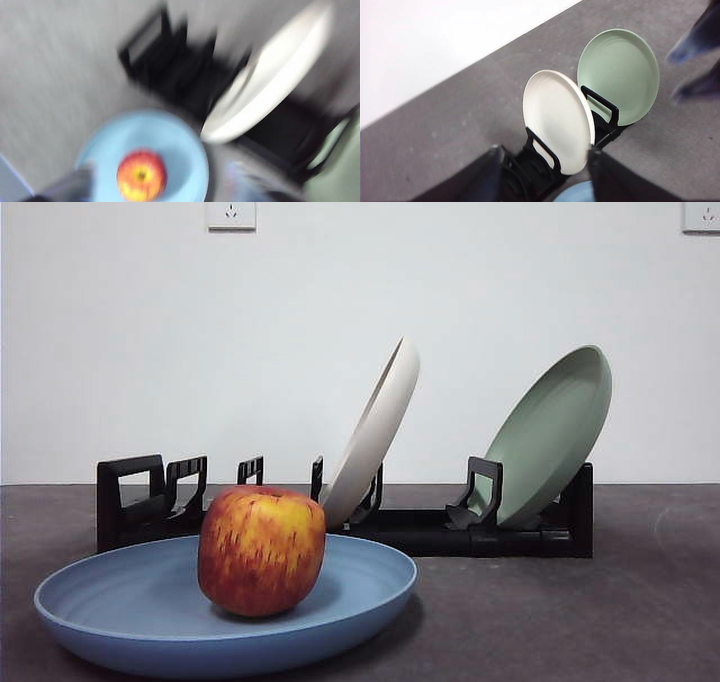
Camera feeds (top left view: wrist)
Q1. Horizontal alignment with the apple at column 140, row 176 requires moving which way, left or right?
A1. left

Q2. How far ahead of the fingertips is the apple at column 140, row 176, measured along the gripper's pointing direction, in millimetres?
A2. approximately 192mm

